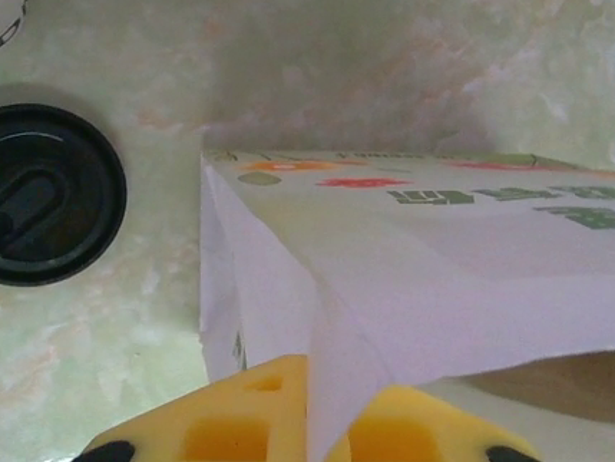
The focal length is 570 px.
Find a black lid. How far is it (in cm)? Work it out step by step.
Pixel: (25, 188)
Edges: (25, 105), (25, 284)
Apparent size = 284 - 105 = 179 px
True size ≈ 8.6 cm
Depth = focal length · true size / apparent size = 570 · 8.6 / 179 = 27.4 cm
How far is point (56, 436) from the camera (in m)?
0.290
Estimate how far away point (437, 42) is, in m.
0.373
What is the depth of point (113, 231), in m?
0.289
